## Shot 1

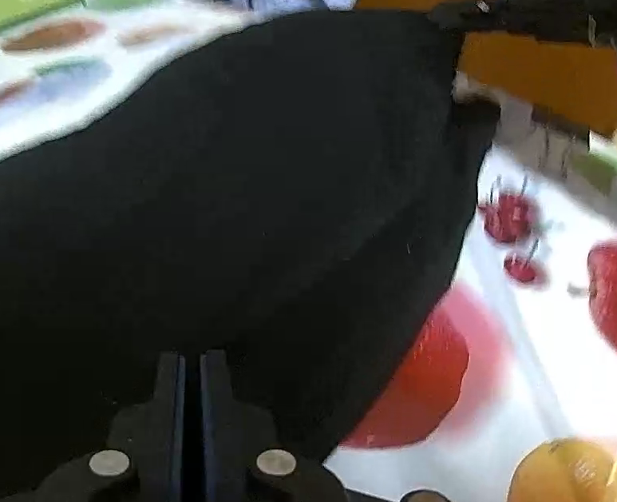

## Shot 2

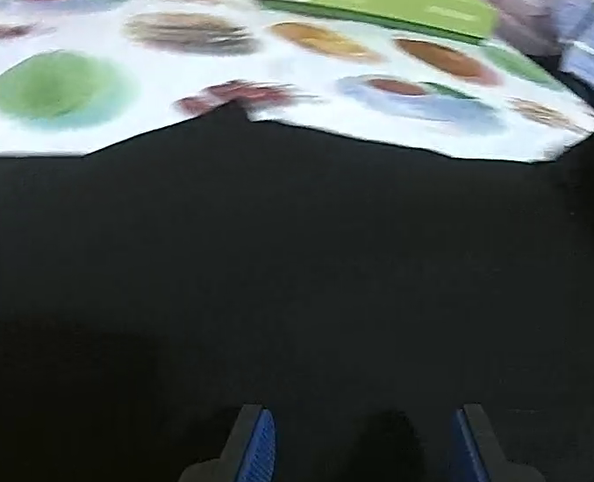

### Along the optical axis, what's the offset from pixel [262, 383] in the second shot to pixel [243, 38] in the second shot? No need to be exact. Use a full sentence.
The depth offset of pixel [243, 38] in the second shot relative to pixel [262, 383] in the second shot is 240 mm.

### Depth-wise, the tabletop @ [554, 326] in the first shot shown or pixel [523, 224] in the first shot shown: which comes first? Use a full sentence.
Of the tabletop @ [554, 326] in the first shot shown and pixel [523, 224] in the first shot shown, the camera is closer to the tabletop @ [554, 326] in the first shot shown.

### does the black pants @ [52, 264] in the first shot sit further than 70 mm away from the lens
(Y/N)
Y

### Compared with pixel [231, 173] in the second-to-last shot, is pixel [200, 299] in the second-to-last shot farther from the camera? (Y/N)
N

